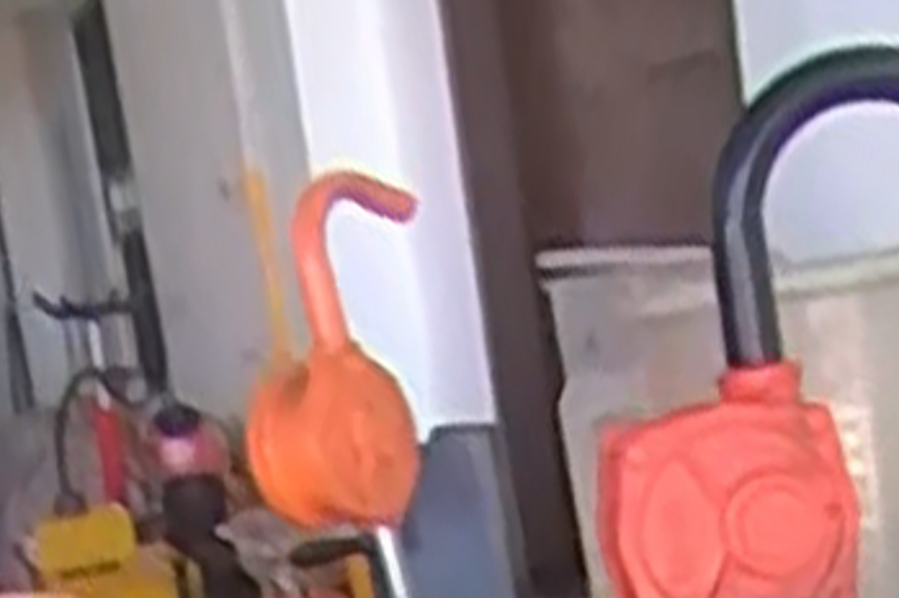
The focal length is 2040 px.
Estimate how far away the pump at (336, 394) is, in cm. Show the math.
Edges: (330, 169), (330, 529)
Real size ≈ 27.1 cm
Size in pixels = 529 - 169 = 360 px
Distance = focal length * real size / size in pixels = 2040 * 27.1 / 360 = 153.6 cm
